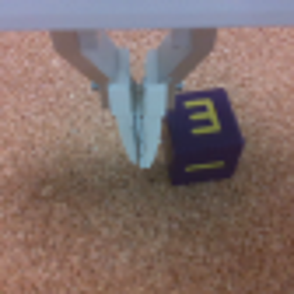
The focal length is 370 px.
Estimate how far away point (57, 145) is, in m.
0.215
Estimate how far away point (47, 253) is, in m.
0.180
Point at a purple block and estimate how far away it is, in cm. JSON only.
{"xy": [208, 141], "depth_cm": 17.3}
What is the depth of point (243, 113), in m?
0.227
